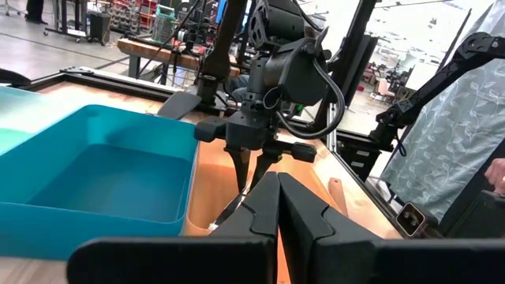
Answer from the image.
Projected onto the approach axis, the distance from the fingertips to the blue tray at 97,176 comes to 23.8 centimetres.
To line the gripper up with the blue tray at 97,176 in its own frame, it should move 24.3 centimetres to the left and 11.7 centimetres down.
